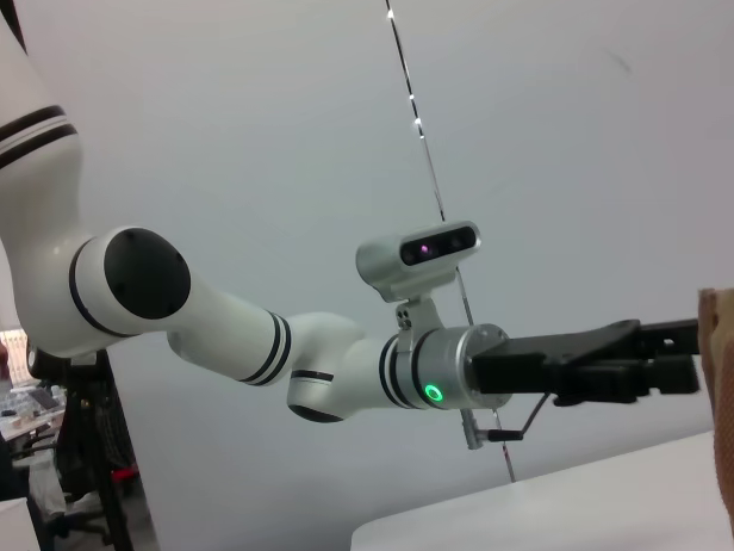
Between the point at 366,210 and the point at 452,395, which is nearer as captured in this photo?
the point at 452,395

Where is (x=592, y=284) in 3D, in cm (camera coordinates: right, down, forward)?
(26.4, 1.0, 84.3)

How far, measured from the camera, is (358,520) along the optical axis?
33.30 inches

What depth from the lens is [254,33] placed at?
0.831 meters

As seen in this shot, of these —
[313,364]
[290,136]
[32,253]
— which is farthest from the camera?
[290,136]

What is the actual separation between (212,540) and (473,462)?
0.316 metres

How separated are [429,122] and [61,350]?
502mm

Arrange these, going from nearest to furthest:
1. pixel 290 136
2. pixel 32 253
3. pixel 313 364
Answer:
pixel 32 253, pixel 313 364, pixel 290 136

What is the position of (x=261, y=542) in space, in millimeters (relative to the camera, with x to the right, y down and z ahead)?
(-122, 310, 847)

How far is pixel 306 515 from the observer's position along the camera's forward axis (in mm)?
845

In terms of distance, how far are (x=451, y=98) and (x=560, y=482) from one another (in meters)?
0.452

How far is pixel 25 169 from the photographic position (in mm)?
448

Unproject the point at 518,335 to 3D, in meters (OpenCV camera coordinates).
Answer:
(0.179, 0.071, 0.845)

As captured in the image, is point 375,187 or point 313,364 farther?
point 375,187

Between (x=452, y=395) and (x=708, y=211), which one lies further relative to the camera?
(x=708, y=211)

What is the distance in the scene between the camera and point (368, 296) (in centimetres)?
84.3

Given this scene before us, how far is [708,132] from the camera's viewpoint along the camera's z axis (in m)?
0.836

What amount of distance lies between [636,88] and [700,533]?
0.488 metres

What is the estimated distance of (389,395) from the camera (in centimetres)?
54.3

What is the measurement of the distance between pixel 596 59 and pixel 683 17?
0.361 feet

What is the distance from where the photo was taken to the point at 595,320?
0.845 meters

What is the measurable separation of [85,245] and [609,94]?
2.023ft

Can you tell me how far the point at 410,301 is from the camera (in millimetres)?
540
